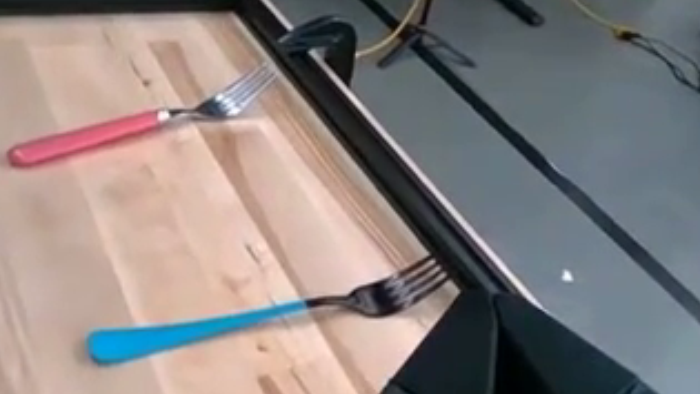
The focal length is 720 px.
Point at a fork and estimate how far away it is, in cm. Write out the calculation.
Position in the image: (390, 294)
Edges: (91, 356), (445, 278)
Span in the image = √((445 − 91)² + (356 − 278)²) = 362 px
Physical span ≈ 20.0 cm
Distance from the camera = focal length × physical span / span in the image = 720 × 20.0 / 362 = 39.8 cm
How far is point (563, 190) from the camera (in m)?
2.283
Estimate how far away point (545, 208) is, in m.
2.186
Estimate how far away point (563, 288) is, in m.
1.897
